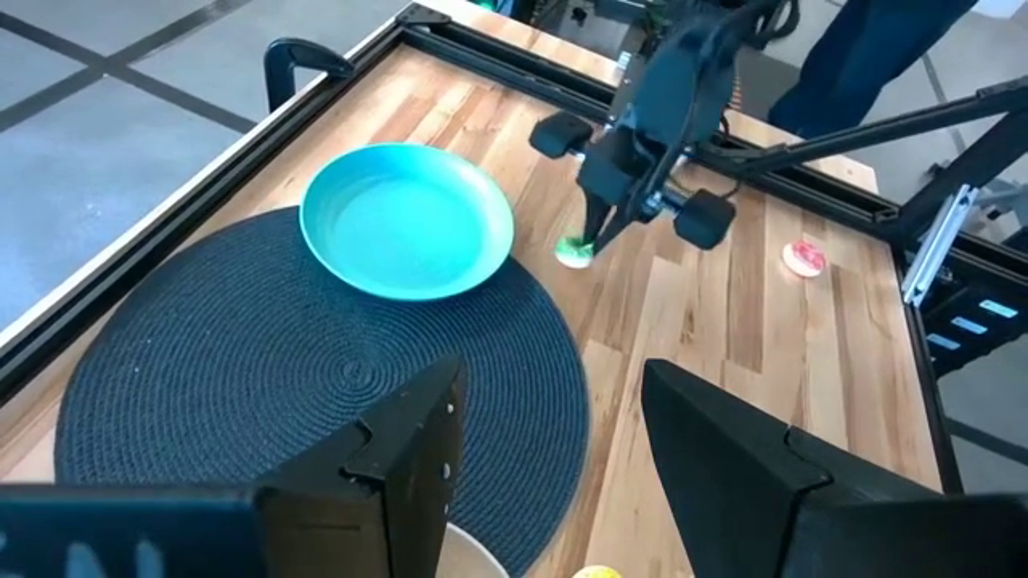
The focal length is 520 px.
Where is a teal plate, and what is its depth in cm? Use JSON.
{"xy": [405, 209], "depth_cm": 54.1}
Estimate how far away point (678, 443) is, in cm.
9.0
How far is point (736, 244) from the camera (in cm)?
64.7
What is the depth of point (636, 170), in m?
0.41
